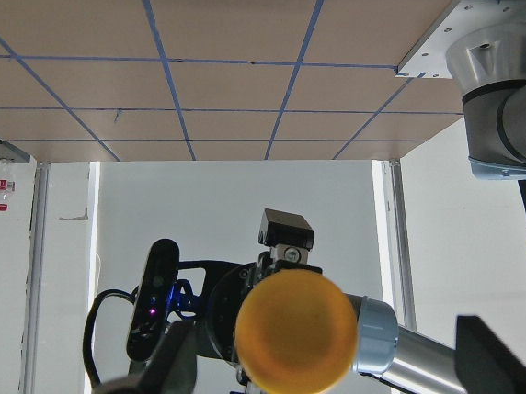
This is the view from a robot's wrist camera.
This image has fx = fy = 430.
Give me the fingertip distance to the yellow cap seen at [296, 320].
It's 0.047 m.
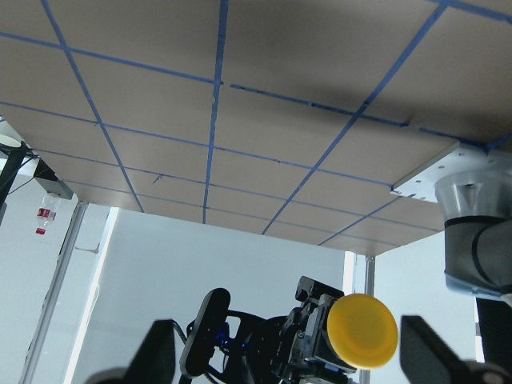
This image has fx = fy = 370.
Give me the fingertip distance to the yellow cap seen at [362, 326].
It's 0.114 m.
